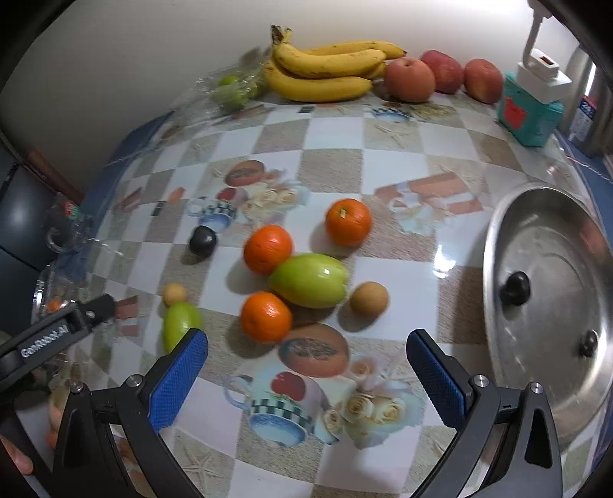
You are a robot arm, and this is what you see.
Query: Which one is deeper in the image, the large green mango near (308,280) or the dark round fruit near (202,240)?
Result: dark round fruit
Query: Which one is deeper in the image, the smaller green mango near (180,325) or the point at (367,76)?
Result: point at (367,76)
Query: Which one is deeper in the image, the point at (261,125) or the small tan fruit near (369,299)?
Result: point at (261,125)
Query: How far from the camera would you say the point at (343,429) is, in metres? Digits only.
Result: 0.134
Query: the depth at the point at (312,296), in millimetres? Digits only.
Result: 150
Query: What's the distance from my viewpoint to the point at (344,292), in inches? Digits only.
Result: 6.0
